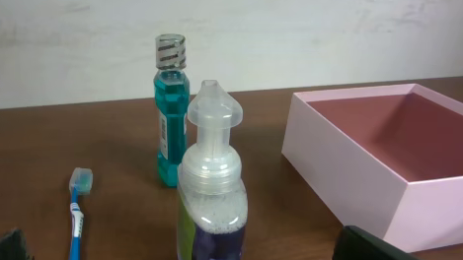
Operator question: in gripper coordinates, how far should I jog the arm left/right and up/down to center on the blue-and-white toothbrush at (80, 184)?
12.3 centimeters left / 14.9 centimeters down
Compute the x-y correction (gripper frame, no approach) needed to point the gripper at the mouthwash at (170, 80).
1.6 centimeters left / 2.8 centimeters down
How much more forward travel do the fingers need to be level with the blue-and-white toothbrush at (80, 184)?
23.8 centimeters
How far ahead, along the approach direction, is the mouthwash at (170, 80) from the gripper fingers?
25.6 centimeters
